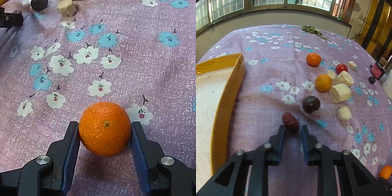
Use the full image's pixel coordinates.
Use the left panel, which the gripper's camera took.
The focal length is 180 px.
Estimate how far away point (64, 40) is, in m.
0.201
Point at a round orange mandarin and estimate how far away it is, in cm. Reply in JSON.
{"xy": [105, 132], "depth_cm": 10.0}
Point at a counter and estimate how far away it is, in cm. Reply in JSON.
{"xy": [162, 66], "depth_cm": 15.8}
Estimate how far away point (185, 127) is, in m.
0.124
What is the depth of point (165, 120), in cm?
13.1
